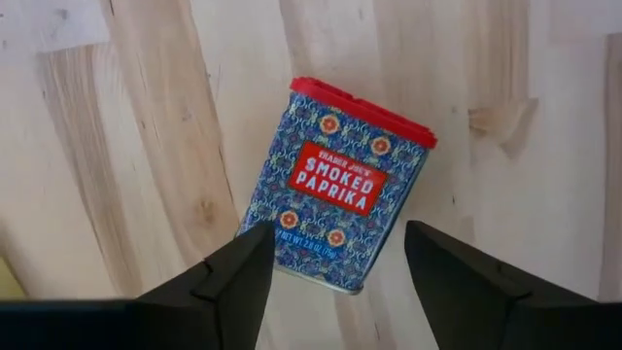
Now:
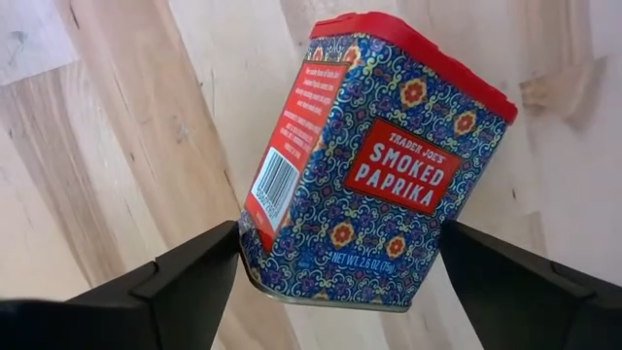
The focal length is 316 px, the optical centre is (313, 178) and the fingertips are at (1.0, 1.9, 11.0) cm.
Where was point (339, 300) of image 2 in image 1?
[287, 267]
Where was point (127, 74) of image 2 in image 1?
[149, 58]
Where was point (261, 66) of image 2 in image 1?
[260, 68]
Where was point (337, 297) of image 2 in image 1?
[285, 265]
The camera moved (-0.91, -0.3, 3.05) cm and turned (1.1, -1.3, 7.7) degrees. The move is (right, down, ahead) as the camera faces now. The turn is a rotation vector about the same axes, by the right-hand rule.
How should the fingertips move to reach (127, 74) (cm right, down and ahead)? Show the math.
Match in image 1: (149, 58)
Lens distortion: small
Without the rotation = (149, 58) rotated by (-1.1, 1.3, -7.7) degrees = (145, 88)
Shift in x = 145 − 127 = 18 px
Pixels from centre = 145 − 313 = -168 px
Depth = (focal length × move right − pixels from centre × move ahead) / shift = (316 × (-0.91) − (-168) × 3.05) / 18 = (-287.56 − (-512.4)) / 18 = 224.84 / 18 = 12.5 cm
Right of the camera = (x − centre x) × depth / focal length = (127 − 313) × 12.5 / 316 = -7.4 cm
Down from the camera = (y − centre y) × depth / focal length = (74 − 178) × 12.5 / 316 = -4.1 cm
From the fingertips = (right, down, depth) − fingertips = (-7.4, -4.1, 12.5) − (1.0, 1.9, 11.0) = (-8.4, -6.0, 1.5) cm
Between the fingers? no
